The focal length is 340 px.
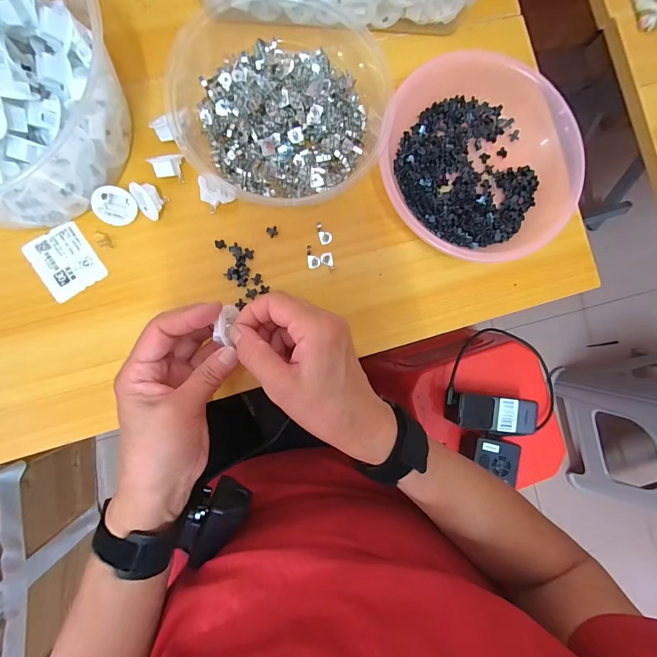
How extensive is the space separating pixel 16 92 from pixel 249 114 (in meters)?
0.16

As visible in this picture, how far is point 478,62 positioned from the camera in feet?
1.04

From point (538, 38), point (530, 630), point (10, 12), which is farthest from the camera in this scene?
point (538, 38)

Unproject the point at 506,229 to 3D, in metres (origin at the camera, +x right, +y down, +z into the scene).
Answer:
(0.172, -0.096, 0.332)

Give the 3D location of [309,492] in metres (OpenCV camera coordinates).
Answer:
(-0.016, 0.143, 0.301)

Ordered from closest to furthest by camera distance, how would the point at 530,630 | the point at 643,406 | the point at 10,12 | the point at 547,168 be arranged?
the point at 530,630 → the point at 10,12 → the point at 547,168 → the point at 643,406

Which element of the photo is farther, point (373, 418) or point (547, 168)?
point (547, 168)

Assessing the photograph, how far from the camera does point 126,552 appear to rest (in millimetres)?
219

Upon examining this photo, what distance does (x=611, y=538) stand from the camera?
0.97m

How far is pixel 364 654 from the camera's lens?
0.616 feet

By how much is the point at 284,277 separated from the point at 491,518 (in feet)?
0.85

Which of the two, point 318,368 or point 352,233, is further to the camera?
point 352,233

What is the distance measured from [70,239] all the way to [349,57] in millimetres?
310

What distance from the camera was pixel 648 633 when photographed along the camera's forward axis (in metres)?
0.19

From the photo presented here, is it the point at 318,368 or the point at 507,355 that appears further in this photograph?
the point at 507,355

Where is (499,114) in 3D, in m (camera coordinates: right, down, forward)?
(0.173, -0.216, 0.347)

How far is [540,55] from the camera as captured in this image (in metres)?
0.83

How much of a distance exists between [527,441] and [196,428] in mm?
585

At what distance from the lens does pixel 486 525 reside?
253mm

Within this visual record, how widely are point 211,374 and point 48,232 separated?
0.21 metres

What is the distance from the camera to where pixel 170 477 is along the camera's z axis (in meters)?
0.22

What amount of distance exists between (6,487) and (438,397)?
2.288ft

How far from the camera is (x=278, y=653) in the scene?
0.648ft
